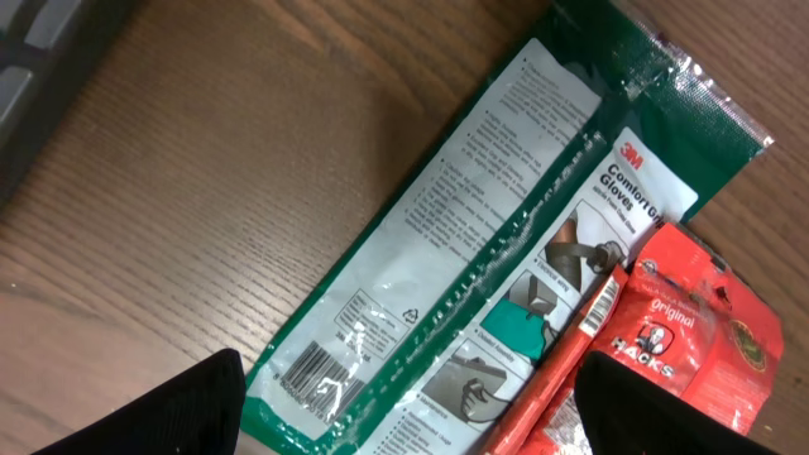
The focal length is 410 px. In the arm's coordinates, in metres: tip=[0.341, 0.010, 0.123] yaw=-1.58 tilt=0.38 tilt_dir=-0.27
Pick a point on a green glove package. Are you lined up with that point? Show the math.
Green glove package: at (480, 254)
Going straight down, the gripper lands at: (381, 273)
Error right in the image ≈ 0.051 m
Error up in the image ≈ 0.010 m
Image right, in the arm's axes = (cos(yaw), sin(yaw)) = (cos(-1.58), sin(-1.58)) = (-0.009, -1.000)
Image up, in the arm's axes = (-sin(yaw), cos(yaw)) = (1.000, -0.009)
Move = error right * image right + error up * image up = 0.051 * (-0.009, -1.000) + 0.010 * (1.000, -0.009) = (0.010, -0.051) m
New position = tip + move = (0.341, 0.010) + (0.010, -0.051) = (0.351, -0.041) m
Distance to move = sqrt(0.010^2 + (-0.051)^2) = 0.052 m
Lined up (within 0.02 m)? 0.052 >= 0.02, so no
